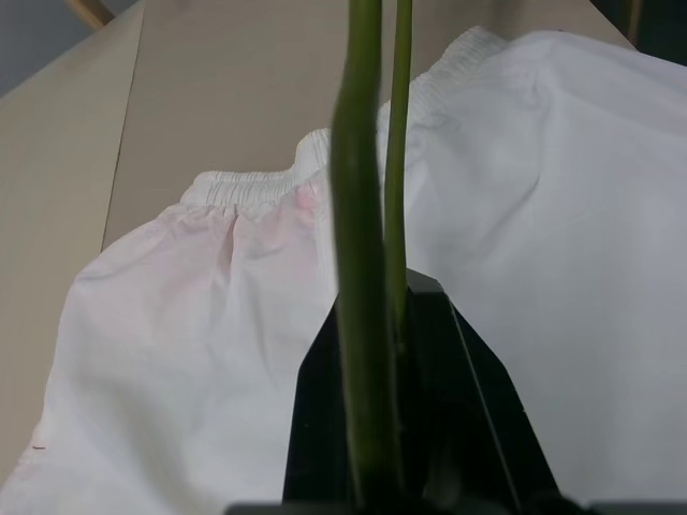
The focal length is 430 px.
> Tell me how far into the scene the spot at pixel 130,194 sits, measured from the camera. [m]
0.361 m.
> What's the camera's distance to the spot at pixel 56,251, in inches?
14.9 in.
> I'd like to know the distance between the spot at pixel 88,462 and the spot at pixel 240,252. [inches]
5.9 in.
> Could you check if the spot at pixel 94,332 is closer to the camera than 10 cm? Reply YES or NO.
NO.
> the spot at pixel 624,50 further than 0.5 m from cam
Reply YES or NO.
NO.
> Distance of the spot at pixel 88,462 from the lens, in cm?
24.0 cm.
